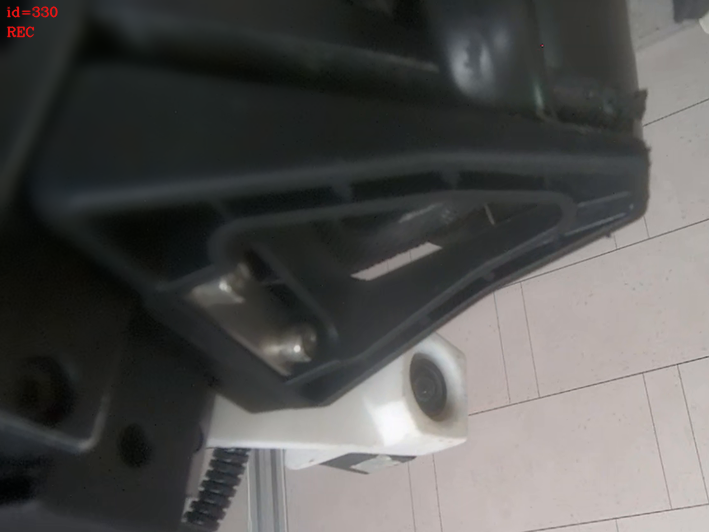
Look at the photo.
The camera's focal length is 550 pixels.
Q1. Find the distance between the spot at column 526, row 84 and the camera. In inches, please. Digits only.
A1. 3.3

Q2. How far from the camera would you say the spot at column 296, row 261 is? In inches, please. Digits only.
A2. 4.1

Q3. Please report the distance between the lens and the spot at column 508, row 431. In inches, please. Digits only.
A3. 23.9

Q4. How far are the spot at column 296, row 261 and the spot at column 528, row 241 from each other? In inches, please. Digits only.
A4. 1.6

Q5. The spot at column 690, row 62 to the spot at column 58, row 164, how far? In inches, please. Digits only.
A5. 25.5

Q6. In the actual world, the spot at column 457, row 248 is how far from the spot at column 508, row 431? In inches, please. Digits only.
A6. 21.8

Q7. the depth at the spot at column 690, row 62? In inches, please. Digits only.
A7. 21.5

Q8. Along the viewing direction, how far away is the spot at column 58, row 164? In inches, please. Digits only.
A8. 3.1

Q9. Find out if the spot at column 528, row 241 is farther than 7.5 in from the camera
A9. No

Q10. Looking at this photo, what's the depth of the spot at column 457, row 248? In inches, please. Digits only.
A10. 4.2

